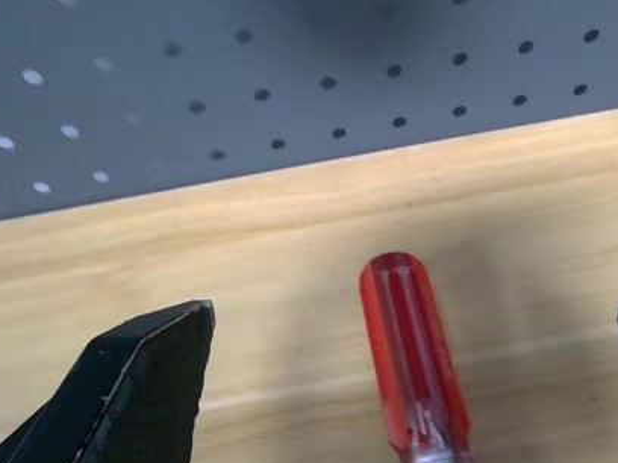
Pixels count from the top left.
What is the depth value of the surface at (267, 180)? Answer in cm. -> 25 cm.
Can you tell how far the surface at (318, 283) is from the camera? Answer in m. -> Roughly 0.21 m.
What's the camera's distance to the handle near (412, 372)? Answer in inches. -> 6 in or so.
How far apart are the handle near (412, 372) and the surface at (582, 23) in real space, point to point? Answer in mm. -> 140 mm
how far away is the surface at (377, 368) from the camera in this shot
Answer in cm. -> It's 17 cm away.
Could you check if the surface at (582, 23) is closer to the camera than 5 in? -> No
